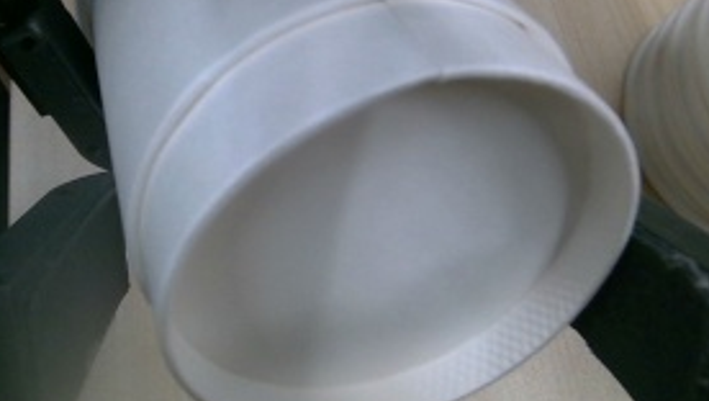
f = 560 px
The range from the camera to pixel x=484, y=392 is seventeen centimetres.
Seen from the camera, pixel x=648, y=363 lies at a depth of eight centimetres.
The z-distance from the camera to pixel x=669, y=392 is eight centimetres.
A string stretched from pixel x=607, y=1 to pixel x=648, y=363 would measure fifteen centimetres.
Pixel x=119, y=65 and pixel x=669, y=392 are nine centimetres apart.
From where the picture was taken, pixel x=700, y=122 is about sixteen centimetres away.
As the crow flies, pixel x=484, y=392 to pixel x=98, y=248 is twelve centimetres.
